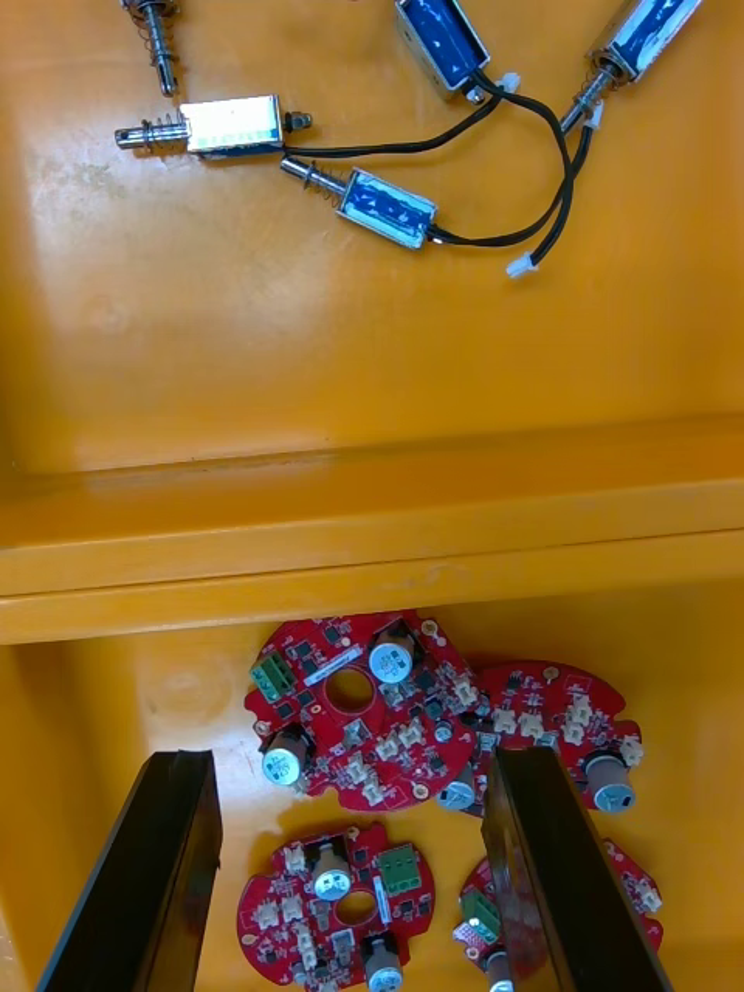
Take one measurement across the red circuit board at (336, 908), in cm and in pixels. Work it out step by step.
Physical size ≈ 9.1 cm
Opposite edges: (238, 938), (433, 880)
Size in the image = √((433 − 238)² + (938 − 880)²) = 203 px
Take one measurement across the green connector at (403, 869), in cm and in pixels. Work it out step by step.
Physical size ≈ 1.6 cm
Opposite edges: (381, 875), (416, 866)
Size in the image = √((416 − 381)² + (875 − 866)²) = 36 px
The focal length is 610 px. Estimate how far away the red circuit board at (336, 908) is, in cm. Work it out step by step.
Depth = focal length × physical size / size in the image = 610 × 9.1 / 203 = 27.3 cm
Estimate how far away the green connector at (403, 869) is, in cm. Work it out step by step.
Depth = focal length × physical size / size in the image = 610 × 1.6 / 36 = 27.1 cm
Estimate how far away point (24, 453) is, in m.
0.228
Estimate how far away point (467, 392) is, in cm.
22.4
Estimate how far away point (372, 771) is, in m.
0.241
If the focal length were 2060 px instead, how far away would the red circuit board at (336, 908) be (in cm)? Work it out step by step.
Depth = focal length × physical size / size in the image = 2060 × 9.1 / 203 = 92.3 cm
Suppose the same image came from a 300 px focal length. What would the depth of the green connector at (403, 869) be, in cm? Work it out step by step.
Depth = focal length × physical size / size in the image = 300 × 1.6 / 36 = 13.3 cm
